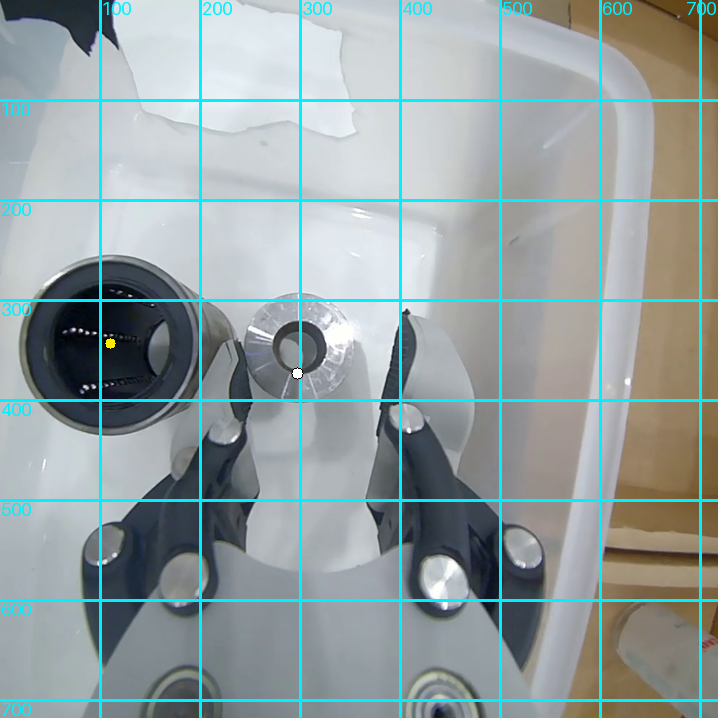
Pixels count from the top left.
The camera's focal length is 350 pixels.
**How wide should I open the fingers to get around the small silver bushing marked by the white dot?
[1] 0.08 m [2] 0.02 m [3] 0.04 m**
[3] 0.04 m

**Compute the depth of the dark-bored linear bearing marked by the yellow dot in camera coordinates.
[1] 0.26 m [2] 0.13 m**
[2] 0.13 m

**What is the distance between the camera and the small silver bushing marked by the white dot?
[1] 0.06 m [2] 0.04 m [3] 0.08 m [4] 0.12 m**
[4] 0.12 m

